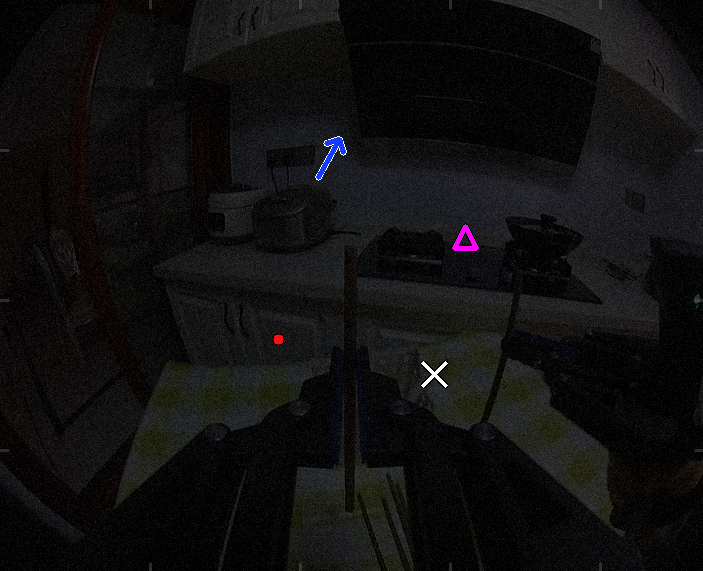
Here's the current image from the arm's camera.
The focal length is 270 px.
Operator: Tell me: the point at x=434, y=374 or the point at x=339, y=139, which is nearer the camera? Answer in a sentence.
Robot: It looks like the point at x=434, y=374 is nearer.
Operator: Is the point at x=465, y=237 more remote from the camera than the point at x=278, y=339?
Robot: Yes
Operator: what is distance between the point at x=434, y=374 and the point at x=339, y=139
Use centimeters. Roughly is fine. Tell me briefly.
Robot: About 108 centimeters, straight-line.
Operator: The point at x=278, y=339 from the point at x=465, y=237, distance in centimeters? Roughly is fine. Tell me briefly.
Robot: About 85 centimeters, straight-line.
